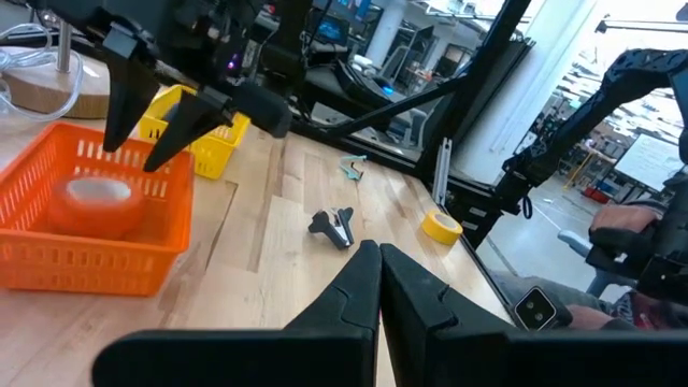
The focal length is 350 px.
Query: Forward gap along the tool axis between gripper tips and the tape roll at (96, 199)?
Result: 14.5cm.
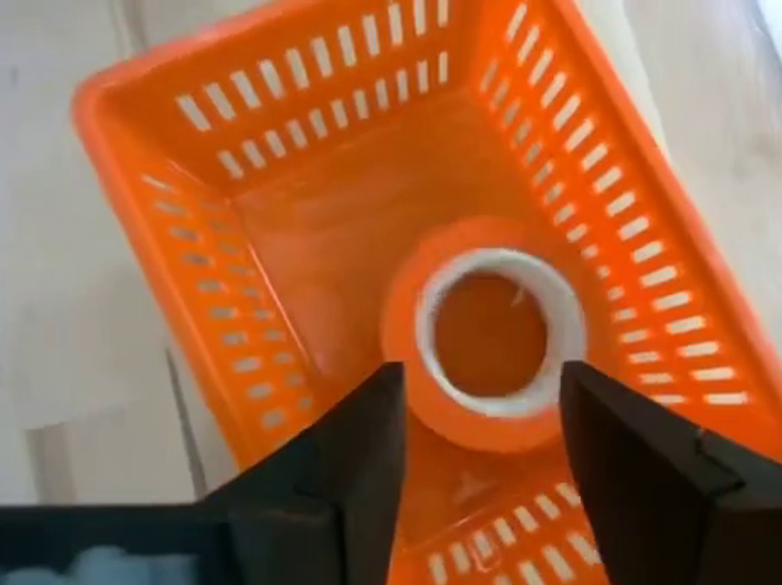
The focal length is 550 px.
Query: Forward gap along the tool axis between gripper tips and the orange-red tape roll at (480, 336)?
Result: 5.7cm.
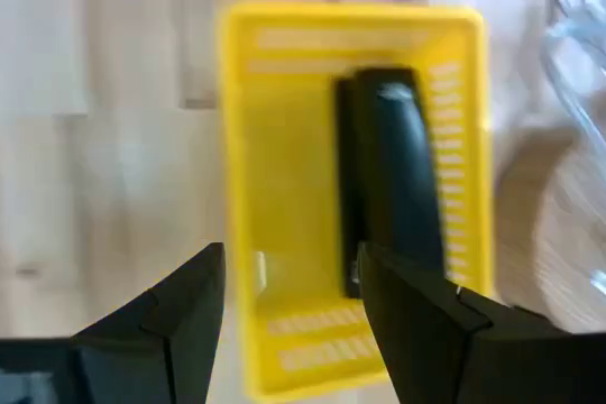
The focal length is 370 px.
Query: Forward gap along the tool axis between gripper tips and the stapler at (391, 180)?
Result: 6.0cm.
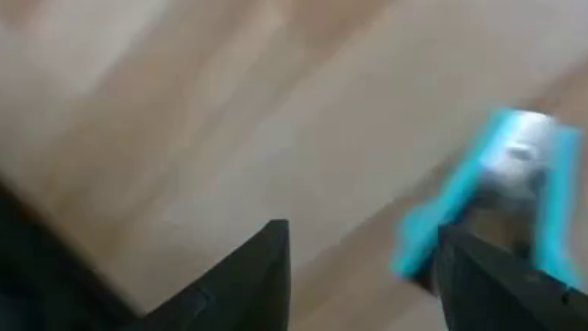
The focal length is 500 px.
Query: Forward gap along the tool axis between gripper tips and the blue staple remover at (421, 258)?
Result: 4.2cm.
